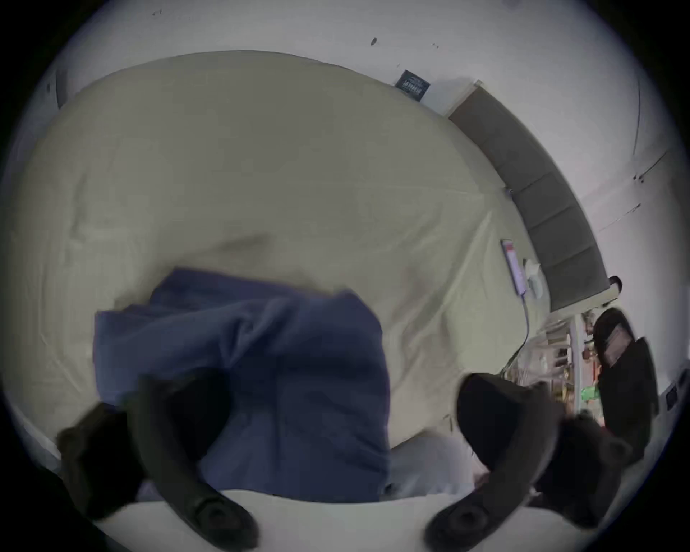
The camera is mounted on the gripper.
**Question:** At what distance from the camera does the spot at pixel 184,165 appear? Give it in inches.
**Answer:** 5.7

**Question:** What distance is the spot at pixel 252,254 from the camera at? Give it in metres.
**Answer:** 0.153

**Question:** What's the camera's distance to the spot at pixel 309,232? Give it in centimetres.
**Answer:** 18.5

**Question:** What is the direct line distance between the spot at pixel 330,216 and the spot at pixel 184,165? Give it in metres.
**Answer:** 0.168

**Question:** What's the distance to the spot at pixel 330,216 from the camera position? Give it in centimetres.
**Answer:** 20.3

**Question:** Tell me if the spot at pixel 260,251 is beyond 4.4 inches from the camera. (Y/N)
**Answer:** Y

